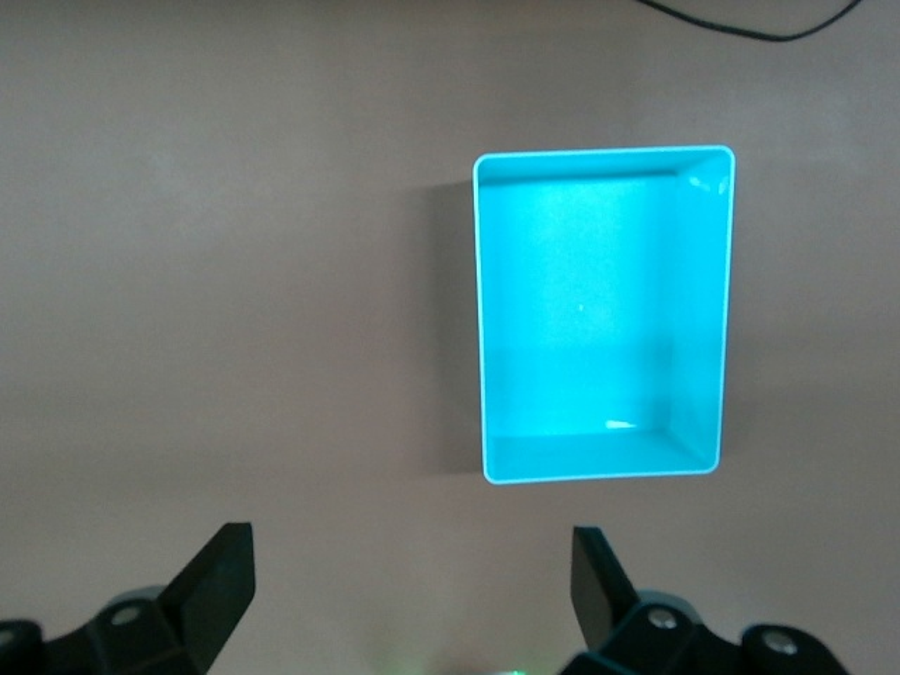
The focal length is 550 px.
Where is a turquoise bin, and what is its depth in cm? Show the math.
Pixel: (605, 245)
Edge pixels: (603, 150), (614, 475)
Span in the image = sqrt((614 - 603)^2 + (475 - 150)^2) = 325 px
Real span: about 32.2 cm
Distance from the camera = focal length * real span / span in the image = 550 * 32.2 / 325 = 54.5 cm
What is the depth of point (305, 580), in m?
0.682
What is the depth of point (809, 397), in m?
0.643
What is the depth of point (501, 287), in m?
0.613
